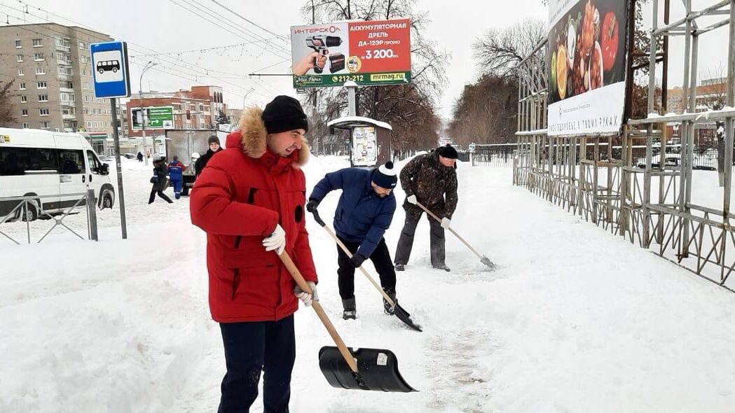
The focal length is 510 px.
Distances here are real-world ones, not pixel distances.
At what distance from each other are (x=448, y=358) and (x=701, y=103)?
15.3 ft

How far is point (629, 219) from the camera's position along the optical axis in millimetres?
7320

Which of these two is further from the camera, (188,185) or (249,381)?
(188,185)

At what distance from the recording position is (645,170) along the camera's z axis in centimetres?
654

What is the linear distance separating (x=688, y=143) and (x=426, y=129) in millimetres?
29682

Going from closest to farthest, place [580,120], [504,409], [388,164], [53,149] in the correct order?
[504,409], [388,164], [580,120], [53,149]

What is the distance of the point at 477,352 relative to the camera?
4.17 meters

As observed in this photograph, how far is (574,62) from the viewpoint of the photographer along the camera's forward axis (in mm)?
9391

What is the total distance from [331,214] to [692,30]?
7.88 metres

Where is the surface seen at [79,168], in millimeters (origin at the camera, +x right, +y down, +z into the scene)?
(-7373, -978, 13016)

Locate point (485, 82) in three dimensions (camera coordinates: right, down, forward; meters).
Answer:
(11.94, -12.61, 51.56)

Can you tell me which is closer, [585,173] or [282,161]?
[282,161]

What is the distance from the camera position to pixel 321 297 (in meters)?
5.45

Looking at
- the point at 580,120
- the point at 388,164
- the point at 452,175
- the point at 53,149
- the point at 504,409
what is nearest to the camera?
the point at 504,409

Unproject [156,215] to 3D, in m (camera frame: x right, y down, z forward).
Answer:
(-5.06, 0.23, 12.20)

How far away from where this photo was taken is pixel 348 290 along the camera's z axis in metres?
4.86

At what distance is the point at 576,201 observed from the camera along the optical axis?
10.6 meters

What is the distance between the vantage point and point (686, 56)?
5812 mm

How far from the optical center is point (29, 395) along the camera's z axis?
2754 millimetres

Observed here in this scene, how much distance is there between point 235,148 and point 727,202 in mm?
4733

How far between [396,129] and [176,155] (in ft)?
45.6

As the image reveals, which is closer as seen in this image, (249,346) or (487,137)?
(249,346)

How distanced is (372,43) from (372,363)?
19302 millimetres
